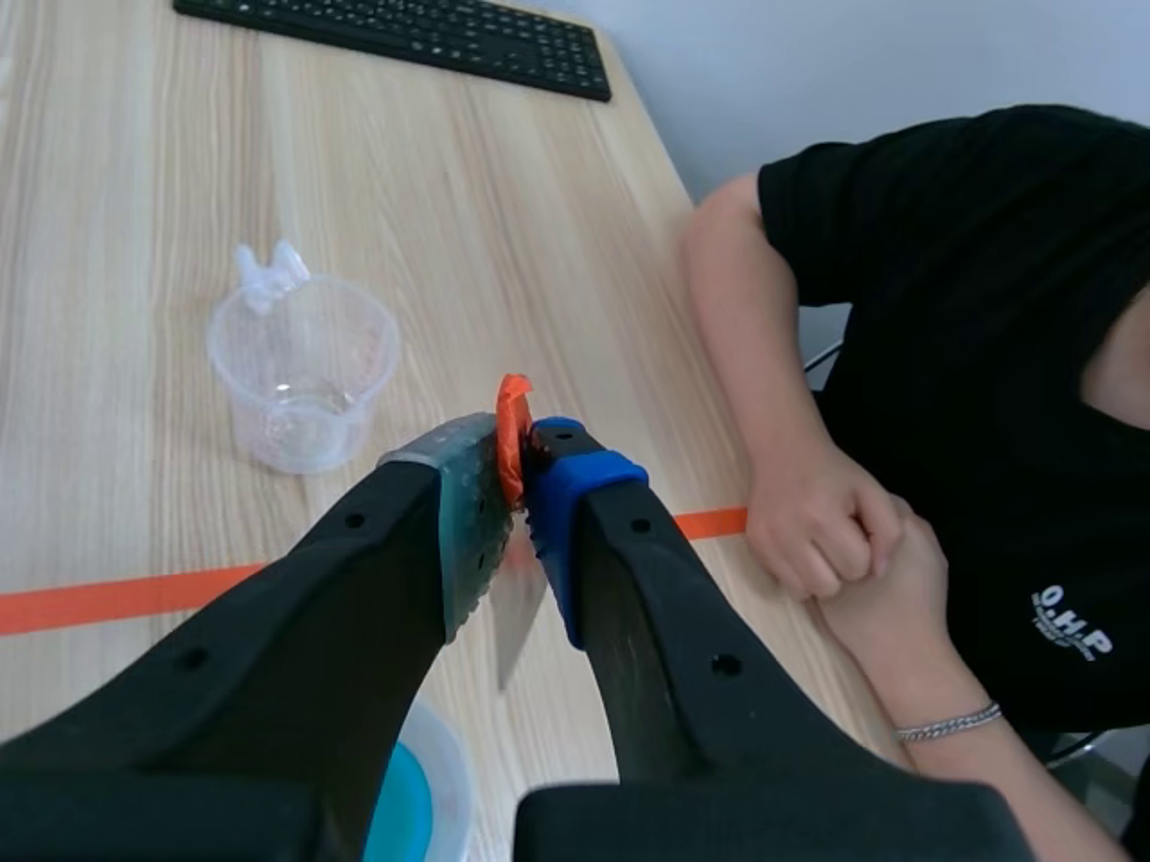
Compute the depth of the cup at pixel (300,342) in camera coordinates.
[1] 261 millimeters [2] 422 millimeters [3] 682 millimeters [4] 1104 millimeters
2

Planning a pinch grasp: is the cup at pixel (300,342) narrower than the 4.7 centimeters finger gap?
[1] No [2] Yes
1

